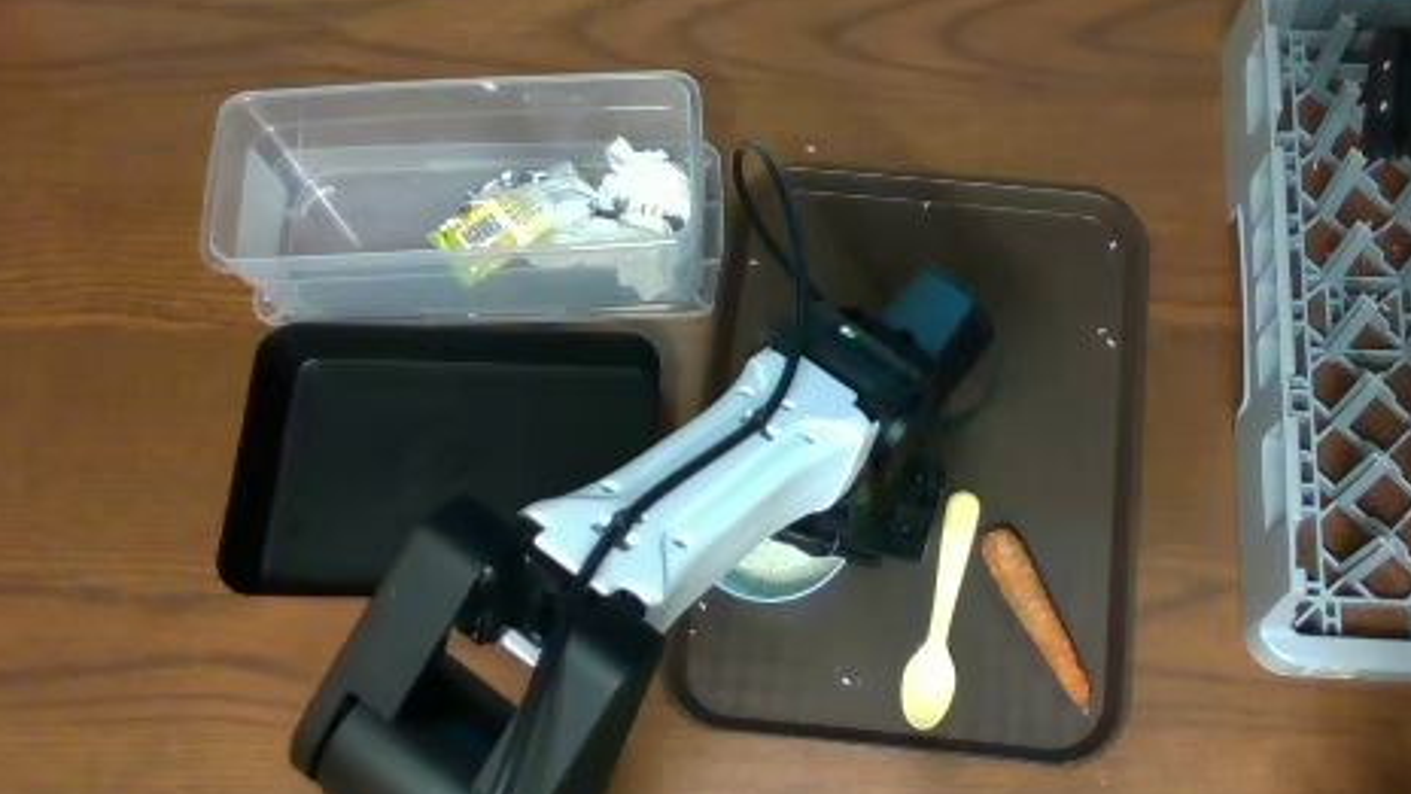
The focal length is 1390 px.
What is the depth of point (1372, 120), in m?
0.726
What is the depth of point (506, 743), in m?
0.454
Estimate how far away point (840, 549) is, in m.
0.798
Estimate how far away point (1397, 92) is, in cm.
72.1
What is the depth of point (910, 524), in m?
0.790
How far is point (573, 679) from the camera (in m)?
0.447
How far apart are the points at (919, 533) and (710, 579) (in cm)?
26.1
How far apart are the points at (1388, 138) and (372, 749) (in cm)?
57.2
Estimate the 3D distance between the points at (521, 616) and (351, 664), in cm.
5.8
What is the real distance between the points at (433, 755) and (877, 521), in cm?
34.2
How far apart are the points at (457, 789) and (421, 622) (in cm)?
5.7
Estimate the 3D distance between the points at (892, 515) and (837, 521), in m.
0.042
